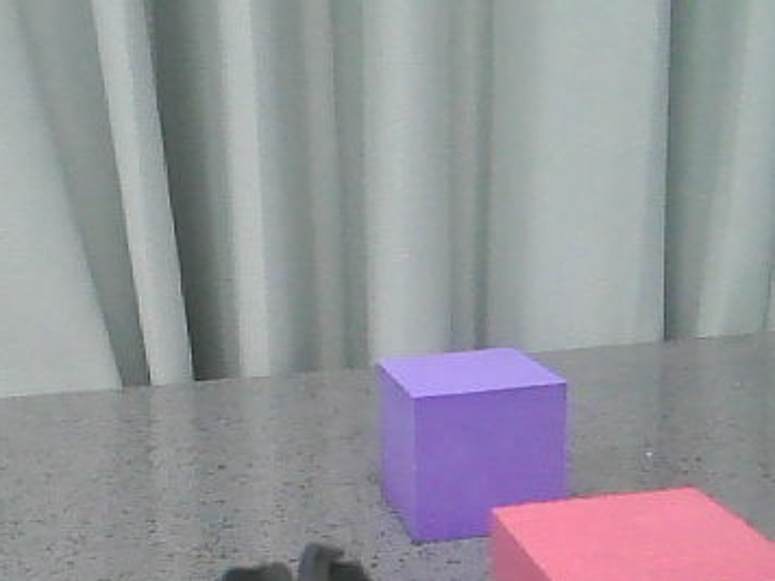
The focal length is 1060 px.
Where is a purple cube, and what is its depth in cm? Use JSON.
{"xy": [473, 423], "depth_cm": 40.1}
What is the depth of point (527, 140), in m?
0.663
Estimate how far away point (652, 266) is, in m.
0.681
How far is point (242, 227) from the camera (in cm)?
65.5
